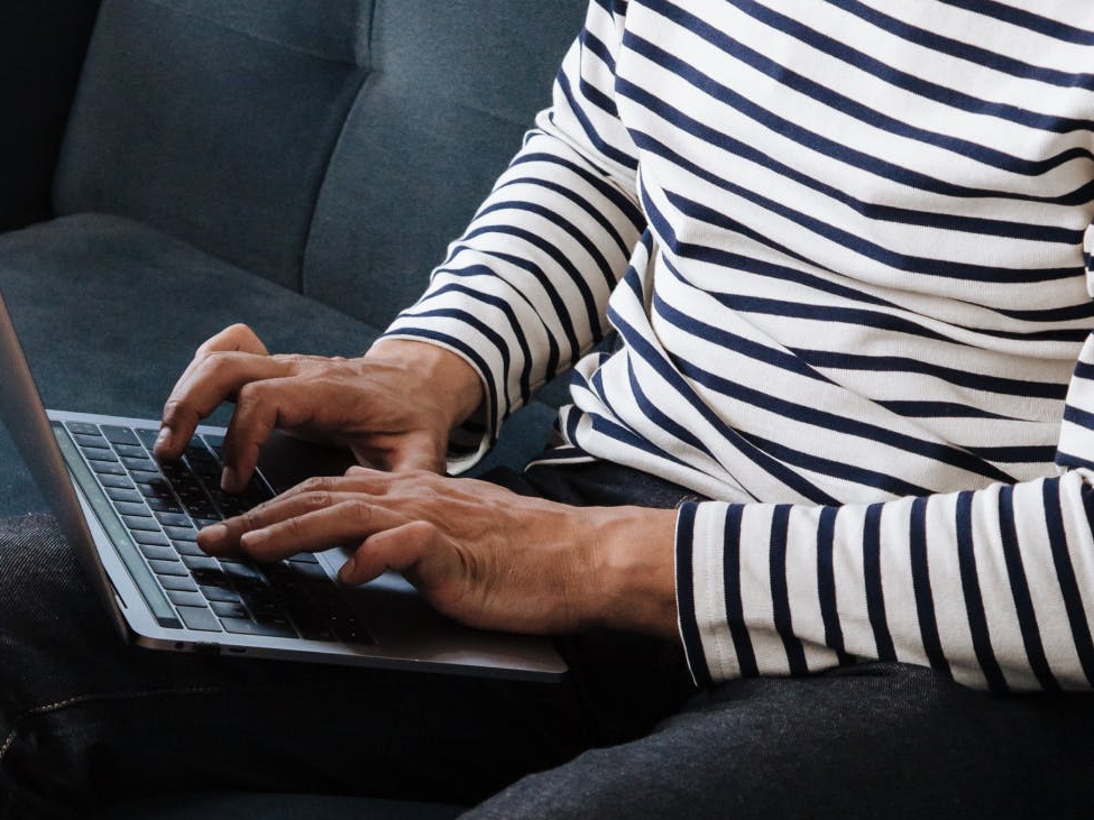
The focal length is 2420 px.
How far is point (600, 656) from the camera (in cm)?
100.7
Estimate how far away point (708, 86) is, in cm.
103.7
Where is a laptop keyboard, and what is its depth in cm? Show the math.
Position in the image: (177, 550)
Endpoints: (53, 422), (370, 642)
Apparent size = √((370 - 53)² + (642 - 422)²) = 386 px
True size ≈ 15.4 cm
Depth = focal length · true size / apparent size = 2420 · 15.4 / 386 = 96.5 cm
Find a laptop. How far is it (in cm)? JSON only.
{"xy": [184, 498], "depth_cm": 102.1}
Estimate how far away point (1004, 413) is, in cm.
96.5
